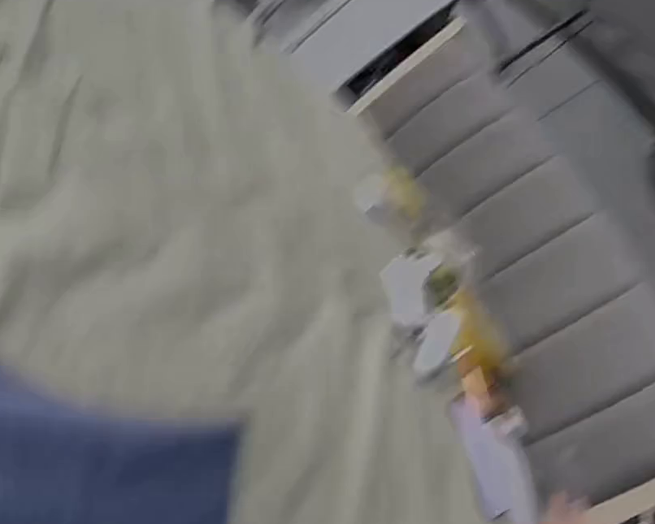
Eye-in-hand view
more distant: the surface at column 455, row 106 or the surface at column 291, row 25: The surface at column 291, row 25
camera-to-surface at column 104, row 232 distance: 23cm
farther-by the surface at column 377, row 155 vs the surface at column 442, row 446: 65cm
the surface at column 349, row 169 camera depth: 78cm
